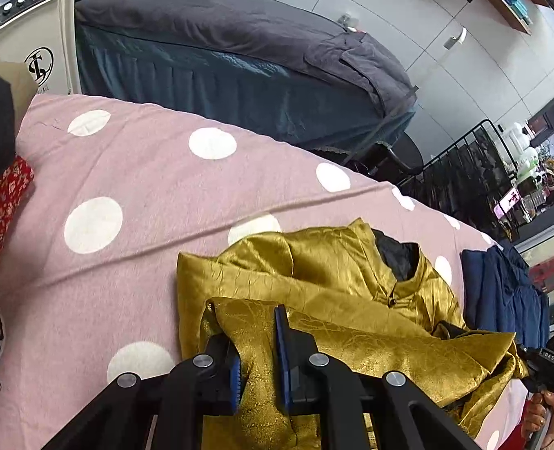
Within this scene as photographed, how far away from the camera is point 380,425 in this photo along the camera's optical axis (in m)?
0.054

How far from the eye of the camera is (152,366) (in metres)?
0.188

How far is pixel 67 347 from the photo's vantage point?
15.7 centimetres

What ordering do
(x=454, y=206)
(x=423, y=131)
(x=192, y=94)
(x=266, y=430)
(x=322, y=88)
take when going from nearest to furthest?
(x=266, y=430)
(x=322, y=88)
(x=192, y=94)
(x=454, y=206)
(x=423, y=131)

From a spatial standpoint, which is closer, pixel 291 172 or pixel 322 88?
pixel 291 172

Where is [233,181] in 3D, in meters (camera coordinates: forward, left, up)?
(0.321, 0.056, 0.057)

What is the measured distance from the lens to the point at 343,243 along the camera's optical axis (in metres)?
0.304

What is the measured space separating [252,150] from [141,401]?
351mm

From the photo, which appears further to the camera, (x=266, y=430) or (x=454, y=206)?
(x=454, y=206)

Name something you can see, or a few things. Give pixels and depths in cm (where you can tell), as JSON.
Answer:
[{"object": "black rack", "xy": [466, 169], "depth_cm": 99.9}, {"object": "shiny gold jacket", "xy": [327, 275], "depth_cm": 27.3}, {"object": "white machine", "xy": [32, 33]}, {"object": "dark bed", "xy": [229, 58], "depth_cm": 68.6}]

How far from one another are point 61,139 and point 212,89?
68.2cm

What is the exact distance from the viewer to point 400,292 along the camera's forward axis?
33.4 cm

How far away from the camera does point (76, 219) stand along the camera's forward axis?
0.214m

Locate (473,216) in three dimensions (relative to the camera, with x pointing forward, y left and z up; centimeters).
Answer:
(92.3, -94.1, 6.6)

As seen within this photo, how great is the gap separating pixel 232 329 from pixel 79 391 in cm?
20.9

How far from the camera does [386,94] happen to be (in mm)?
647

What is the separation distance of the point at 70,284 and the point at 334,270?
29.1cm

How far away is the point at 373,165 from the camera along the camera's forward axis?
118.2 cm
